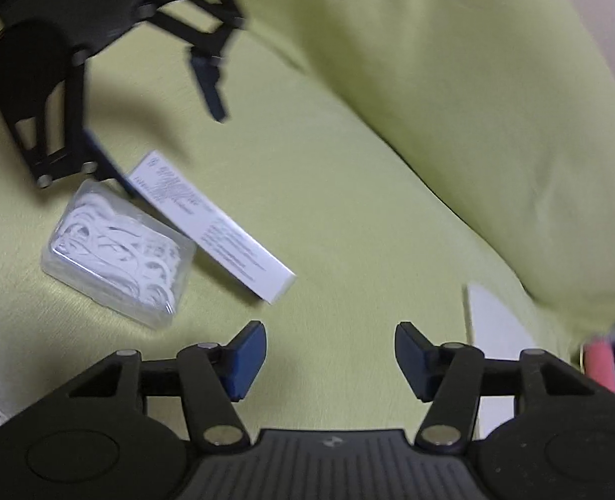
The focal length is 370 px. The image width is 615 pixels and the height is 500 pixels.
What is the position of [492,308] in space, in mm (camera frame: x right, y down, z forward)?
(268, 88, 493)

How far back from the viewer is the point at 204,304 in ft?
0.762

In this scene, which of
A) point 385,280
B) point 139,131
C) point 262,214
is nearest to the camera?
point 139,131

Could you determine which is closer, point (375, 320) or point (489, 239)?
point (375, 320)

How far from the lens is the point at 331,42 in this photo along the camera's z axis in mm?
520

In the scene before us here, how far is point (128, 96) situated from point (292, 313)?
233 millimetres

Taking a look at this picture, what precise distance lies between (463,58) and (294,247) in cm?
42.0

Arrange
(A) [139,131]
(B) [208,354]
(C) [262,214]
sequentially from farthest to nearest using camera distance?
1. (C) [262,214]
2. (A) [139,131]
3. (B) [208,354]

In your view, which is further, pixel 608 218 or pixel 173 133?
pixel 608 218

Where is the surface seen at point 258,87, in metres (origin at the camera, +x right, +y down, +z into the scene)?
(-0.065, -0.206, 0.439)

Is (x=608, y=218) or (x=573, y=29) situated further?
(x=608, y=218)

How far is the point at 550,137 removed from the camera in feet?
1.693

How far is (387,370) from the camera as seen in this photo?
0.303 m

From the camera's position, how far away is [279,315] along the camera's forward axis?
0.268 m

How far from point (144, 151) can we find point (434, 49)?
17.93 inches

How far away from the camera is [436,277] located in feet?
1.489

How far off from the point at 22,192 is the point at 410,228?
44.1 centimetres

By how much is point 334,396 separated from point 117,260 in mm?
174

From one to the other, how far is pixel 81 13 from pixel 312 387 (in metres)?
0.262

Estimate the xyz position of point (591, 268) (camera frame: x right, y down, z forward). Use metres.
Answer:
(0.626, 0.048, 0.651)

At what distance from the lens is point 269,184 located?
34.5 cm

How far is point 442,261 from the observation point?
49.3cm

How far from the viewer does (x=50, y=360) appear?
15.1 centimetres
